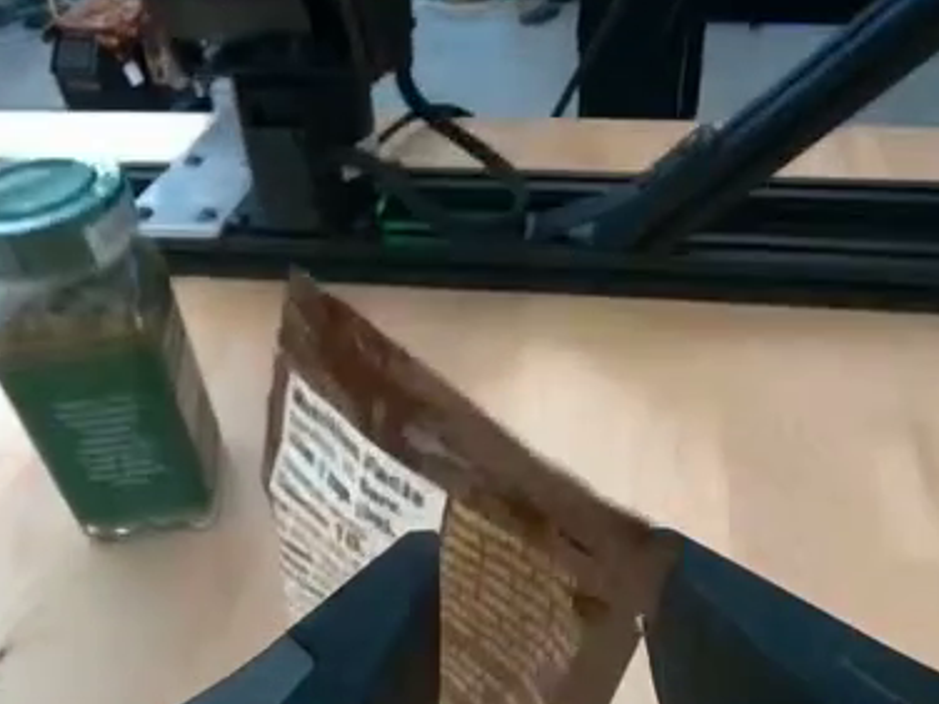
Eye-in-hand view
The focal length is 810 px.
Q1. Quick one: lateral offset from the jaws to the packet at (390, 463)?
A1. left 2.0 cm

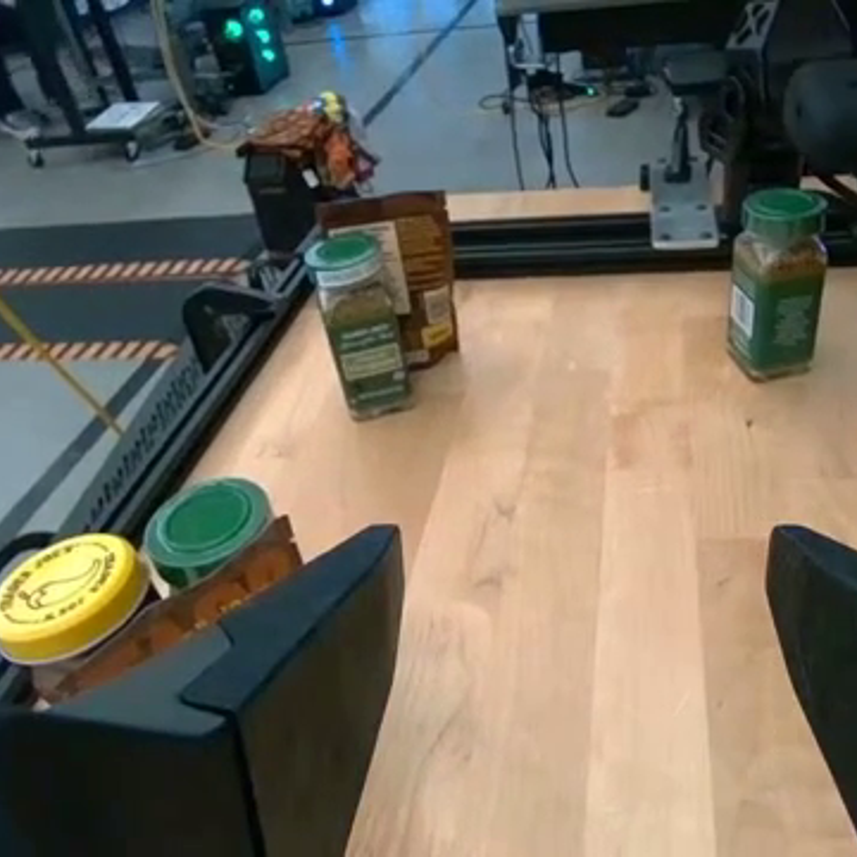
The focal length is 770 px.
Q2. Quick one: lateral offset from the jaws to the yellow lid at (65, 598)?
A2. left 15.8 cm

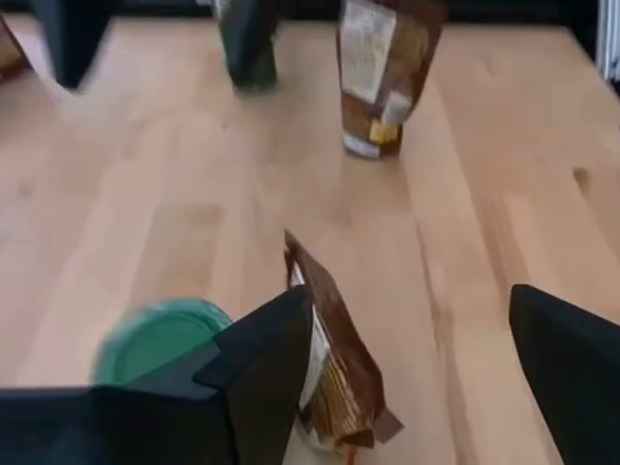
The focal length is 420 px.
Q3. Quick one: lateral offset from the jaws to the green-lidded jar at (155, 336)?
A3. left 7.8 cm

